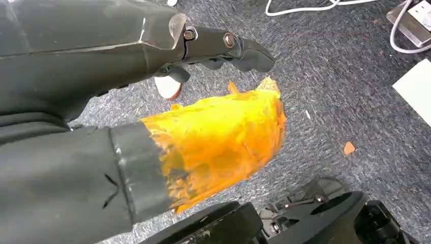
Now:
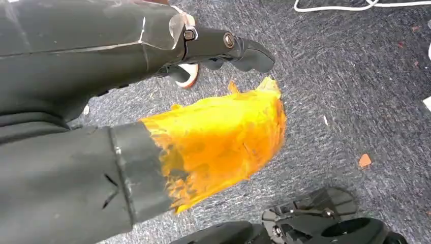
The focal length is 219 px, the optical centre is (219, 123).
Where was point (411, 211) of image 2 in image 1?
[397, 191]
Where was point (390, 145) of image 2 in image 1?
[370, 130]
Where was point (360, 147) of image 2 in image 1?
[342, 136]
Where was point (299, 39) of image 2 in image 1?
[274, 41]
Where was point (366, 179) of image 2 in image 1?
[352, 166]
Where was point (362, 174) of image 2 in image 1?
[348, 161]
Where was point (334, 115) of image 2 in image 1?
[315, 108]
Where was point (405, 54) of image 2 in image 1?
[370, 45]
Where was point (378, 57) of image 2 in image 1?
[348, 50]
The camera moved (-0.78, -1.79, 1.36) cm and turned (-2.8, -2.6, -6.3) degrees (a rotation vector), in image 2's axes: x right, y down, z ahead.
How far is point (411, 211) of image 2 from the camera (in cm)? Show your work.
Same point in image 1: (397, 191)
Lens distortion: small
Corrected for the turn = (397, 191) rotated by (2.8, 2.6, 6.3) degrees = (403, 202)
Disparity in y = 202 − 211 = -9 px, too small to triangulate
Depth ≈ 49.6 cm
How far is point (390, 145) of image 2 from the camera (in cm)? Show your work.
Same point in image 1: (370, 130)
Lens distortion: small
Corrected for the turn = (370, 130) rotated by (2.8, 2.6, 6.3) degrees = (384, 137)
Disparity in y = 137 − 145 = -8 px, too small to triangulate
Depth ≈ 52.2 cm
